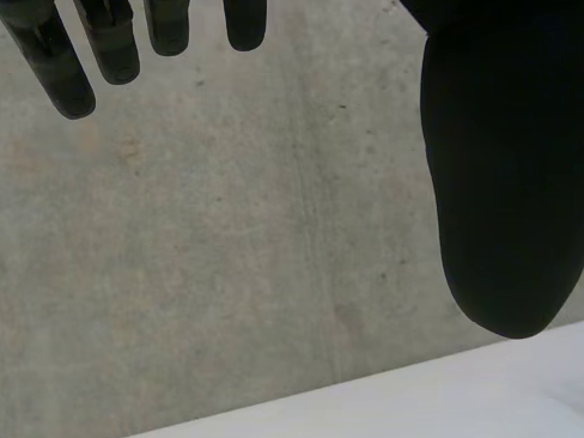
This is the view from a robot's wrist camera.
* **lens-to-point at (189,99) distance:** 67.6 centimetres
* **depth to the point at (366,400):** 66.6 centimetres
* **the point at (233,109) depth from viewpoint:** 69.2 centimetres
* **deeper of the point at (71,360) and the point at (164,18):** the point at (71,360)
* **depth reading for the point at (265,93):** 70.3 centimetres
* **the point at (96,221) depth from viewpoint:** 64.7 centimetres
